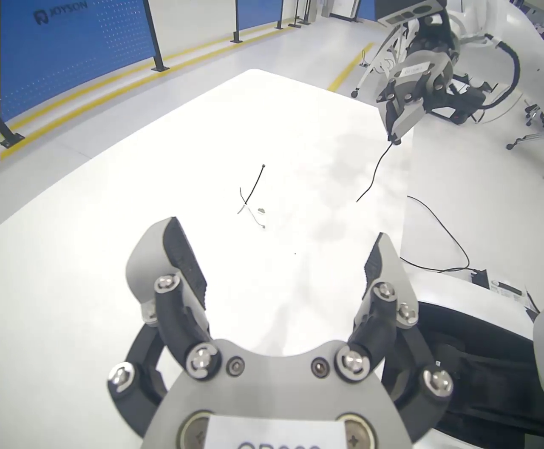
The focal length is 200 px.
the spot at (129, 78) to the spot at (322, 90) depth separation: 112 cm.
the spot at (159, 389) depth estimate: 7 cm.
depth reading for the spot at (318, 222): 36 cm.
